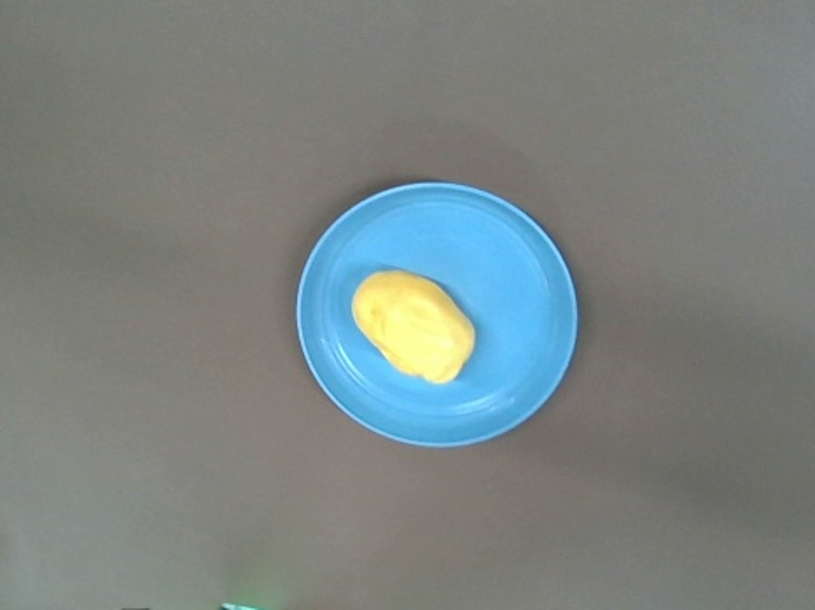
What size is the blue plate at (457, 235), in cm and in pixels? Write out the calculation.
Physical size ≈ 19.5 cm
Edge pixels: (298, 314), (576, 314)
Size in the image = 576 - 298 = 278 px
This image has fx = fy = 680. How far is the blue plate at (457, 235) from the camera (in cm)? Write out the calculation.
Distance from the camera = focal length * physical size / size in the image = 680 * 19.5 / 278 = 47.7 cm
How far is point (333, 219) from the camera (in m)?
0.474
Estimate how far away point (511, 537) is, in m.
0.570
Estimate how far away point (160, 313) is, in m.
0.520
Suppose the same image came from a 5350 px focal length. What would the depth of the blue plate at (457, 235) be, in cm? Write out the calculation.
Distance from the camera = focal length * physical size / size in the image = 5350 * 19.5 / 278 = 375.3 cm
